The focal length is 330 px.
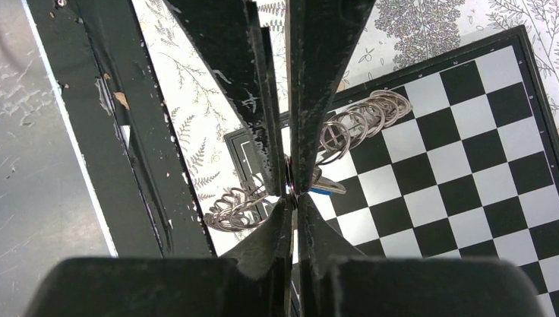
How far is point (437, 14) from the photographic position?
32.7 centimetres

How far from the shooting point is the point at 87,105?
1.322 feet

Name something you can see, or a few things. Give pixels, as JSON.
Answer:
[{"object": "key", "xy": [323, 188]}, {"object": "keyring", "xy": [363, 122]}]

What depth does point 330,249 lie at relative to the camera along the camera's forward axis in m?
0.08

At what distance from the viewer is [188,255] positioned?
0.40 m

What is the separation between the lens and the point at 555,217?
1.012 feet

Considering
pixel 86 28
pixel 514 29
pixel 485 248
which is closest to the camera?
pixel 514 29

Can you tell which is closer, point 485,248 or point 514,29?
point 514,29

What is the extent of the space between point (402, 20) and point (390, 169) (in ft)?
0.51

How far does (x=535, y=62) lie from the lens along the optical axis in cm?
29.7

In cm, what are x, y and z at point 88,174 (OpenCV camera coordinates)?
(-23.4, 2.0, 41.5)

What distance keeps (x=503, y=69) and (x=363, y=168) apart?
0.17 metres

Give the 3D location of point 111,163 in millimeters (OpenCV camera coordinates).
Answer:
(-202, 6, 406)

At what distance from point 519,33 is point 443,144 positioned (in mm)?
125

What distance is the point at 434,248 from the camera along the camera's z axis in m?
0.33

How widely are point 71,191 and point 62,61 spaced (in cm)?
15.7

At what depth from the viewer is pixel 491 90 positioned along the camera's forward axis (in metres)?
0.31

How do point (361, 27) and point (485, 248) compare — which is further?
point (485, 248)
